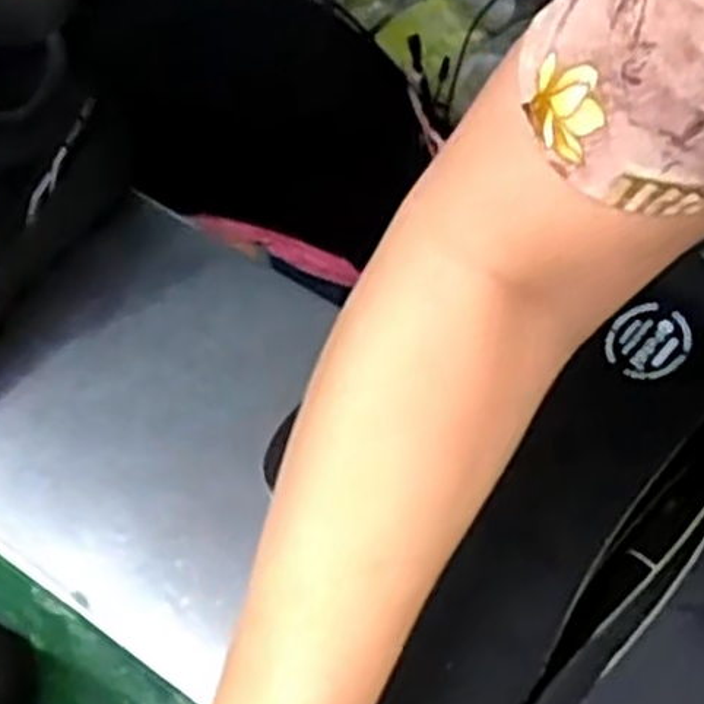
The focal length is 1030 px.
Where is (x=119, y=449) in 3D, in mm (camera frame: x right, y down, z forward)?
(-129, 54, 568)

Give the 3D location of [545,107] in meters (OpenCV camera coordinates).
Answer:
(0.052, -0.066, 0.286)

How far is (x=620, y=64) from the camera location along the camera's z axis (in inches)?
10.54

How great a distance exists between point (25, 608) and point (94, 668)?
0.049 m

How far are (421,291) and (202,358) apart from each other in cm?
30.2

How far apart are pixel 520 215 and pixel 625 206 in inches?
1.18

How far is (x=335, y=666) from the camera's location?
1.088ft

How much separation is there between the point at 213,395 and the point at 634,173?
352 millimetres

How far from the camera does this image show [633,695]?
362 millimetres

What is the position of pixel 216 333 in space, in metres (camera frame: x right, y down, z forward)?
(-0.081, -0.010, 0.614)

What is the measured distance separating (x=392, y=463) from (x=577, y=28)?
13.8 centimetres

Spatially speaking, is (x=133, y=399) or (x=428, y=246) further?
(x=133, y=399)

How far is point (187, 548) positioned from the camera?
1.766 ft

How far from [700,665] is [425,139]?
950mm

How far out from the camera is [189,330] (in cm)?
61.3

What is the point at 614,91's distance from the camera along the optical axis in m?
0.271

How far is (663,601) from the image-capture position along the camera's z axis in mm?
369

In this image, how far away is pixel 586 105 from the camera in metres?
0.276

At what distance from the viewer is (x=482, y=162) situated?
1.022ft
